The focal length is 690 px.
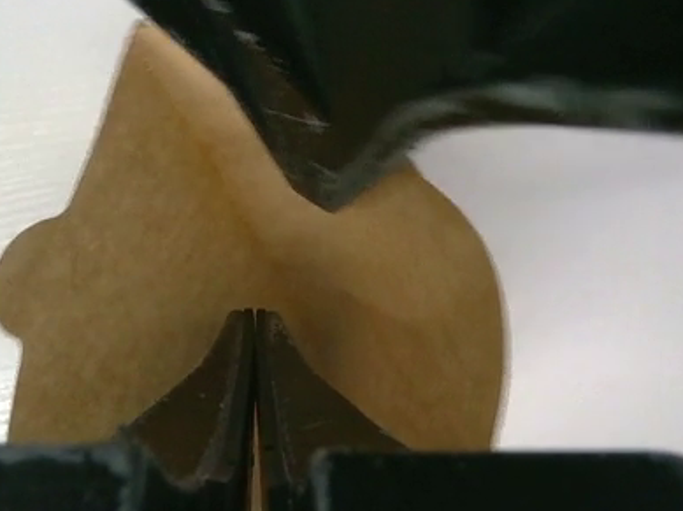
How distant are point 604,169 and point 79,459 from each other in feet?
1.24

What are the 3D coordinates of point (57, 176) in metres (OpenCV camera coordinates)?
(-0.133, -0.037, 0.309)

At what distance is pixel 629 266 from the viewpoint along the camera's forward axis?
38.0cm

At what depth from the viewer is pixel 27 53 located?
0.30 metres

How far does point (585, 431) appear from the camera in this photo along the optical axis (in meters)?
0.38

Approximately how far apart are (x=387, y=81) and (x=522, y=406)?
310 millimetres

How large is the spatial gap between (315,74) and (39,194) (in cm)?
24.9

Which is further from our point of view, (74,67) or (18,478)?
(74,67)

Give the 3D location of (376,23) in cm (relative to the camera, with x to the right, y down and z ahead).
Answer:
(0.4, -2.7, 8.0)

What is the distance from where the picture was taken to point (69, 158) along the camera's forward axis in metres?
0.31

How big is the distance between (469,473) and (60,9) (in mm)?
329

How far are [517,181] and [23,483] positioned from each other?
35.0 centimetres

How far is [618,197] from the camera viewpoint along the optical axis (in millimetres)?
376

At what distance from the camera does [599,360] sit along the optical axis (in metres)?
0.38

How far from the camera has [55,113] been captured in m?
0.31

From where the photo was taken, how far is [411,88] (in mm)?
87

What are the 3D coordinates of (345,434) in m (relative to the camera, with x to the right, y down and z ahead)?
(0.000, 0.020, 0.079)

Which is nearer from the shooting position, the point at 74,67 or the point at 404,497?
the point at 404,497

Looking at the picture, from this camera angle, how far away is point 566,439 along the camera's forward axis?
1.233ft

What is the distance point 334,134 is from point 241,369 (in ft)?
0.13
